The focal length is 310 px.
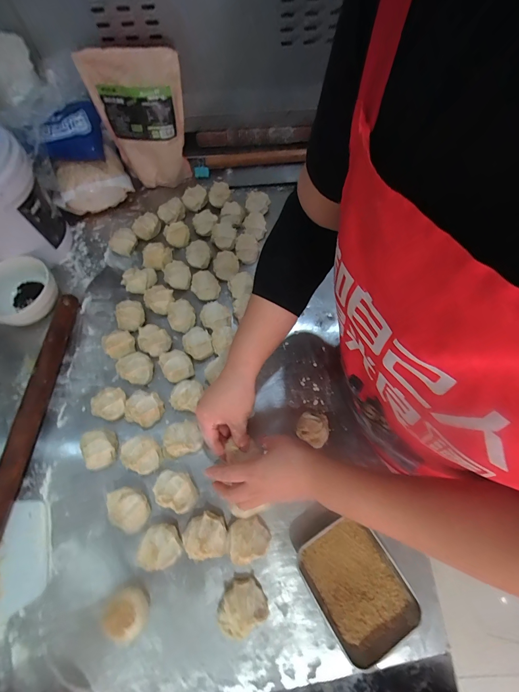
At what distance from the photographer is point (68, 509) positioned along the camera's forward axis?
1.517 feet

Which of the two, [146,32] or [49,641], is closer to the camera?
[49,641]

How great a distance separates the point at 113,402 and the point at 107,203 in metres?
0.489

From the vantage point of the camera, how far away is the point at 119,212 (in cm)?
72.8

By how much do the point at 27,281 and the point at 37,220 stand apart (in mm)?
125

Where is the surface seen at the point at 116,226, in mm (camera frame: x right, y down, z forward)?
(-326, -271, 701)

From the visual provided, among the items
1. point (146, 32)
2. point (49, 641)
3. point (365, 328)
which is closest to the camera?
point (365, 328)

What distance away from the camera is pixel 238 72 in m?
0.755

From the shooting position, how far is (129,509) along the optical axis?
422 mm

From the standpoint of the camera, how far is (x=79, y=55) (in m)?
0.571

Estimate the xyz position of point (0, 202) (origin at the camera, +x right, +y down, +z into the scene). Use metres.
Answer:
(-0.427, -0.237, 0.510)

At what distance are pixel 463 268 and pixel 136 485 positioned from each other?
1.624 ft

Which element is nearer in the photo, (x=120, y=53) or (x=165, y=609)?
(x=165, y=609)

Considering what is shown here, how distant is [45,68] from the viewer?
0.619m

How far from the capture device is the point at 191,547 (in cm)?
40.7

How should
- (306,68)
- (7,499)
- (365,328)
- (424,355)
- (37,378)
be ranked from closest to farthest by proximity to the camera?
(424,355) < (365,328) < (7,499) < (37,378) < (306,68)

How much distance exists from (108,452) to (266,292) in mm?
337

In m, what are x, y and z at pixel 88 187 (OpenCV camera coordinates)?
(-0.366, -0.339, 0.662)

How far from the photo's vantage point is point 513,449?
17.5cm

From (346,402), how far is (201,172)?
65.0cm

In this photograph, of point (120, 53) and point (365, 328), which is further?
point (120, 53)

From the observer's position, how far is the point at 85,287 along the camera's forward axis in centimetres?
63.2

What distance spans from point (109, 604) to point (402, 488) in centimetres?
40.7
